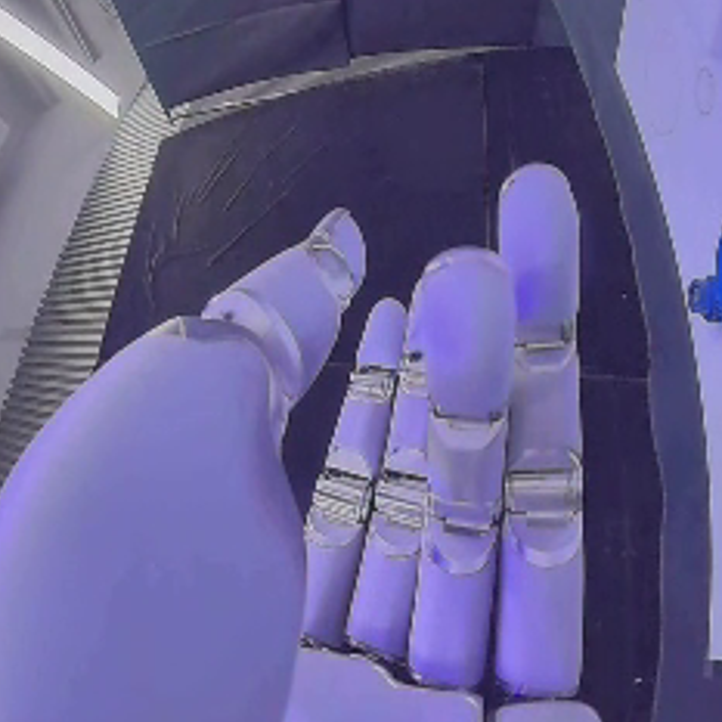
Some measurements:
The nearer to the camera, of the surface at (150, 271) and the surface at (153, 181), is the surface at (150, 271).
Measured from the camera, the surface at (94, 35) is 1.9 m away.
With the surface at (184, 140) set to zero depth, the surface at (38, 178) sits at 0.2 m.
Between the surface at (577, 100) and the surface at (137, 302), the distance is 1.2 m.
